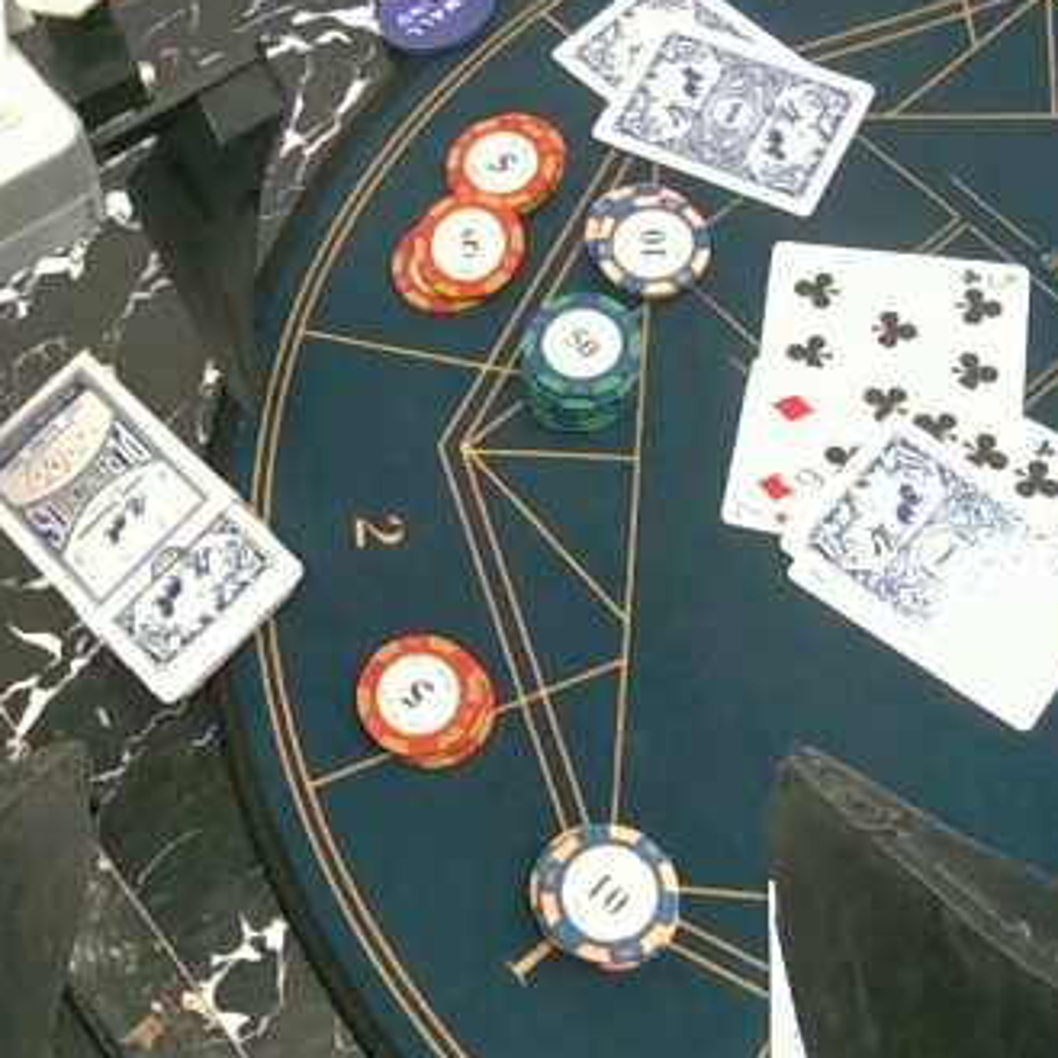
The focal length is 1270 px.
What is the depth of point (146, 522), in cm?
42.7
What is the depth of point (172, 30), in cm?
52.8
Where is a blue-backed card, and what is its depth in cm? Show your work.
Pixel: (725, 110)
Opposite edges: (627, 76), (845, 153)
Size in pixels = √((845 − 627)² + (153 − 76)²) = 231 px
Real size ≈ 8.8 cm
Distance from the camera = focal length × real size ÷ size in pixels = 1270 × 8.8 ÷ 231 = 48.4 cm
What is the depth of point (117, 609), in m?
0.420
